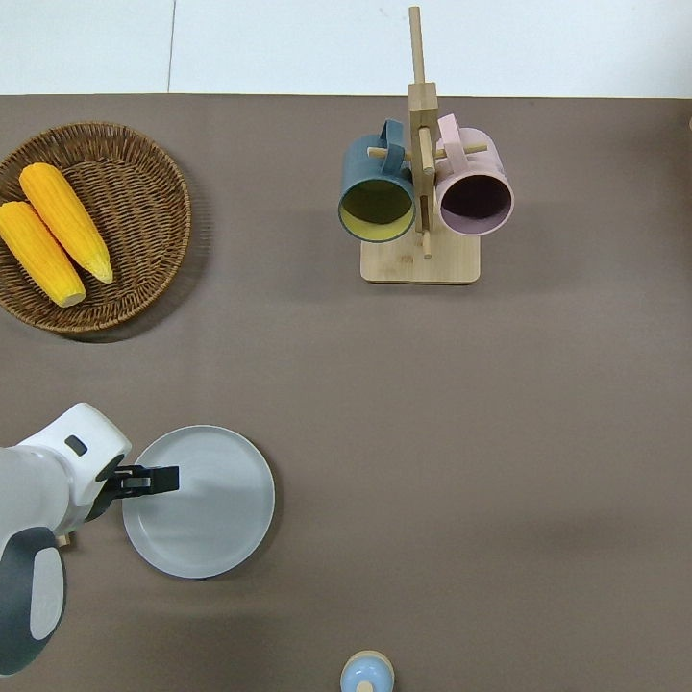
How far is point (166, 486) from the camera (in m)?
0.73
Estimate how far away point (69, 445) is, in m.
0.61
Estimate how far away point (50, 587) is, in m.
0.53
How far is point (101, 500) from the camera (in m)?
0.66
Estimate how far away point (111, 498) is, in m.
0.68
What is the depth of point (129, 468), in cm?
73.0
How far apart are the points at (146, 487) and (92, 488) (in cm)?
8.9
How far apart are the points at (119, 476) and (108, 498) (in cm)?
2.9
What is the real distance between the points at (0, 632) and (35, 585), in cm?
3.7
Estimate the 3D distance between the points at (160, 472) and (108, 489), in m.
0.06
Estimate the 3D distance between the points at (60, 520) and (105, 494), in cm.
8.5
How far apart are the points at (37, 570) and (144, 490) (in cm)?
18.5
